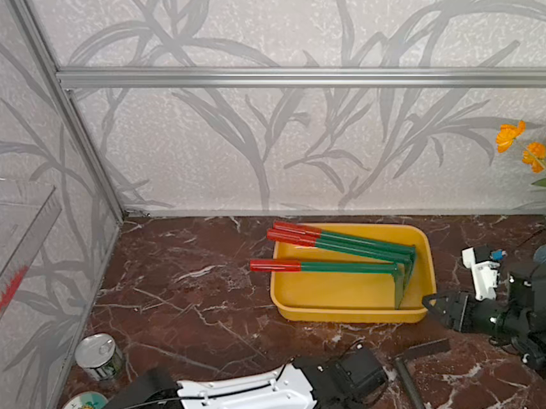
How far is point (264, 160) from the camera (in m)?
1.153
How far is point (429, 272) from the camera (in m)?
1.028
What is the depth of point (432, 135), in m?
1.103
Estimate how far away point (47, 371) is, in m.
0.966
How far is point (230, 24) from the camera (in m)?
0.903
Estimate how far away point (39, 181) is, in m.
0.947
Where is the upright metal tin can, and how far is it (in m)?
(98, 353), 0.915 m
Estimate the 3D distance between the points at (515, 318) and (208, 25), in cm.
76.5
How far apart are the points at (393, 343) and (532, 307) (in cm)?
38.3
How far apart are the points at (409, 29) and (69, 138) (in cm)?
76.6
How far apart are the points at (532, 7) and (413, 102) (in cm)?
28.0
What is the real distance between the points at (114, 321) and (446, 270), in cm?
76.6
